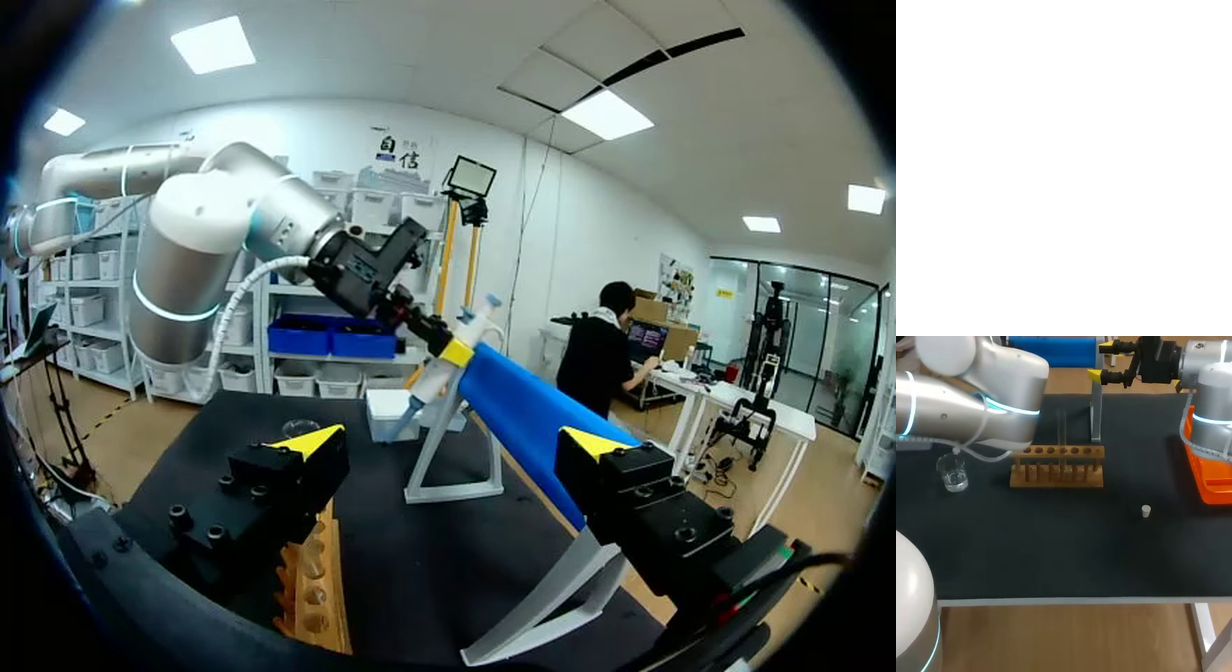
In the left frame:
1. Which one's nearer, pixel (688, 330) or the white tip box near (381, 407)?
The nearer one is the white tip box near (381, 407).
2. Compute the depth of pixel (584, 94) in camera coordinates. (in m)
That's 1.53 meters.
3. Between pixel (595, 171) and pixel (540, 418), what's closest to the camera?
That's pixel (540, 418).
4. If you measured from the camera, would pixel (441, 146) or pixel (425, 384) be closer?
The closer one is pixel (425, 384).
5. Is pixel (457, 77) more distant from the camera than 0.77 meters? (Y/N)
Y
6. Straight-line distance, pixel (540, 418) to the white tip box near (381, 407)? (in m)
My estimate is 0.44 meters.
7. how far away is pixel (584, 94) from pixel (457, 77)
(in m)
The distance is about 0.96 meters.
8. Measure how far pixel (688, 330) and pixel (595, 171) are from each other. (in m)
Best guess: 2.10 meters.
